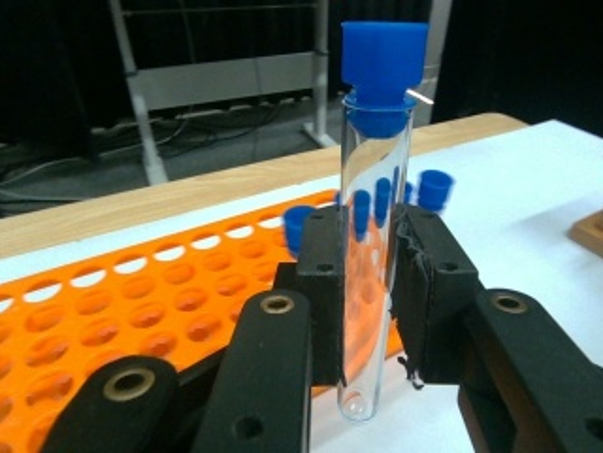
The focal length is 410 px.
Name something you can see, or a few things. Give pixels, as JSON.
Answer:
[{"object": "upright clear tube", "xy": [374, 246]}]

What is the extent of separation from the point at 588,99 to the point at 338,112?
1346 mm

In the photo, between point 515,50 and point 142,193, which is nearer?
point 142,193

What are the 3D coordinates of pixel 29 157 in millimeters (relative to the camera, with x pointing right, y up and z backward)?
(-1154, 293, -1815)

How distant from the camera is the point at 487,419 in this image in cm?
6.6

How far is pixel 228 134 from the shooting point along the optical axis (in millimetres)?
2000

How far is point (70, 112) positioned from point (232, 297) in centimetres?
148.3

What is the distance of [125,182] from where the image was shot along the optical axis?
1.664m

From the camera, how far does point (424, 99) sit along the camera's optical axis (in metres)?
2.376

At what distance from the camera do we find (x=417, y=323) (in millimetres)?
79

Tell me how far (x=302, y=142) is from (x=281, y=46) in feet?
1.751

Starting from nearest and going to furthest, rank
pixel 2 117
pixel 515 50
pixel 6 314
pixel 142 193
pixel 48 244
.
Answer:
1. pixel 6 314
2. pixel 48 244
3. pixel 142 193
4. pixel 515 50
5. pixel 2 117

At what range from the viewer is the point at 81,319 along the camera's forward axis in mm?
213

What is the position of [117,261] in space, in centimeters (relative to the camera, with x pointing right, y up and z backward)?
(-10.8, -2.1, -24.9)

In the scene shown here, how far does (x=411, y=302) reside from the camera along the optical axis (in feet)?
0.268

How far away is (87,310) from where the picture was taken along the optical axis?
22.6cm

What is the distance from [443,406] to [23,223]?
391 millimetres

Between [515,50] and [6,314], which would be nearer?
[6,314]
